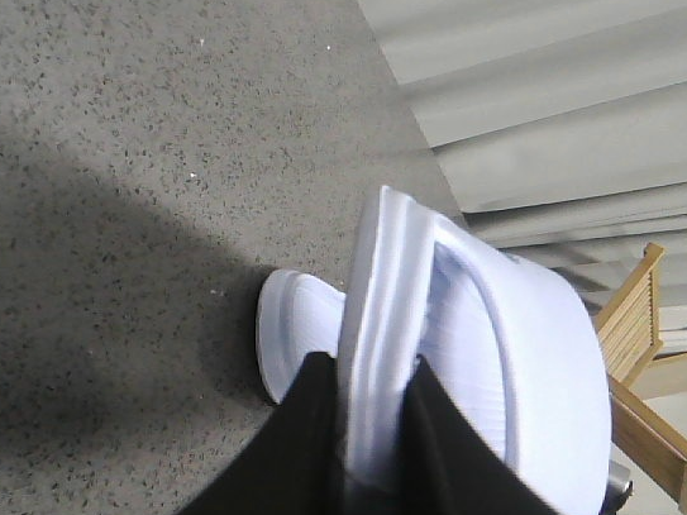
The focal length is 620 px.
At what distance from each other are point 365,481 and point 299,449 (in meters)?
0.01

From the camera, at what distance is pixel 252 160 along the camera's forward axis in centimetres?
38.7

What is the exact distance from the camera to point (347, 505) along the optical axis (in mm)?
90

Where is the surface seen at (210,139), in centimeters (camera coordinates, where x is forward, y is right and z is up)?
(34.8, -7.4, 6.6)

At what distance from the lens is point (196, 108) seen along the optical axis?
338mm

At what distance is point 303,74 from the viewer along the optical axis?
1.533 feet

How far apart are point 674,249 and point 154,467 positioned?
39.91 inches

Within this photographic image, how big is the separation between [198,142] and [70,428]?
15.7 centimetres

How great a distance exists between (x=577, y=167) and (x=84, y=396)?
0.74 m

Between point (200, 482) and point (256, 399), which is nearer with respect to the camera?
point (200, 482)

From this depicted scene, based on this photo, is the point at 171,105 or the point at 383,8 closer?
the point at 171,105

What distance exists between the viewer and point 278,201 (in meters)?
0.41

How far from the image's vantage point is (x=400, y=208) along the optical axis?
0.11 metres

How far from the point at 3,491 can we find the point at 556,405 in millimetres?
185

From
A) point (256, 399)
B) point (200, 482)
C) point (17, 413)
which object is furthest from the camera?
point (256, 399)

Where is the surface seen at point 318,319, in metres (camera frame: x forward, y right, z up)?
(0.394, -0.016, -0.039)

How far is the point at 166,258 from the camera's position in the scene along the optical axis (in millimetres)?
304

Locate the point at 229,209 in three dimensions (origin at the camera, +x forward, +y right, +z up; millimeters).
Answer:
(358, -65, 28)

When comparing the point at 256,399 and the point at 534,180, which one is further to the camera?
the point at 534,180

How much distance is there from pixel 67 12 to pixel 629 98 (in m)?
0.66

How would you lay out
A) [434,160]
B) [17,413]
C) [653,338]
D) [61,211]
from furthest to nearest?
[653,338] > [434,160] > [61,211] > [17,413]

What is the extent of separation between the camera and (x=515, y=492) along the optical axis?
0.241 feet

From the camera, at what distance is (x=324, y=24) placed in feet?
1.70
